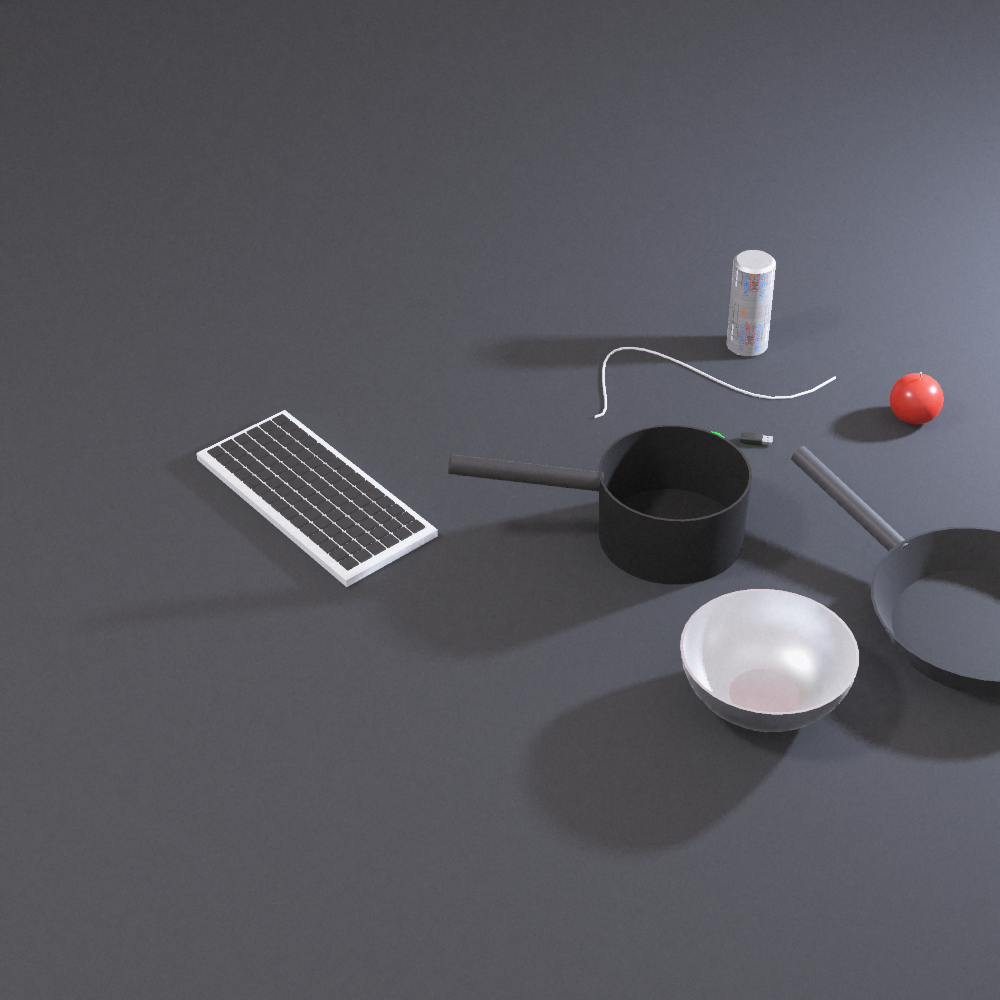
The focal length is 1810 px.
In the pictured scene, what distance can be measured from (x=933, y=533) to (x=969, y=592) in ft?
0.25

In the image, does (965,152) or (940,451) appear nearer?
(940,451)

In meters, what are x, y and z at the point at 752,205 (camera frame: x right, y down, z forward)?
(0.366, -0.427, 2.631)

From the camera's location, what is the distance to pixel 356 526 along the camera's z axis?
2072mm

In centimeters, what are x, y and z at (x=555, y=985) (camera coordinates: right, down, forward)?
(4.9, 43.2, 161.5)

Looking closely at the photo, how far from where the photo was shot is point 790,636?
1.91m

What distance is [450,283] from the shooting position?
248.5 cm

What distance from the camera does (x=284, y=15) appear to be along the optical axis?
313.5 centimetres

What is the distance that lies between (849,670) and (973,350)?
0.68 metres

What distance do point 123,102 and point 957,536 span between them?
157.2cm

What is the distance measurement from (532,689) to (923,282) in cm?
93.4

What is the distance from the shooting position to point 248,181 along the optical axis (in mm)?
2703

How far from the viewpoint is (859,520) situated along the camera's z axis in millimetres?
2026

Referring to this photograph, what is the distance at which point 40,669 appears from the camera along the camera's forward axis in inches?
75.85

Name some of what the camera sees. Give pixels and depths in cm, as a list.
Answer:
- keyboard (317, 497): 211.2 cm
- plug (755, 439): 219.7 cm

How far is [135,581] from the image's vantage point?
2.03m

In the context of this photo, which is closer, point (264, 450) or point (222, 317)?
point (264, 450)
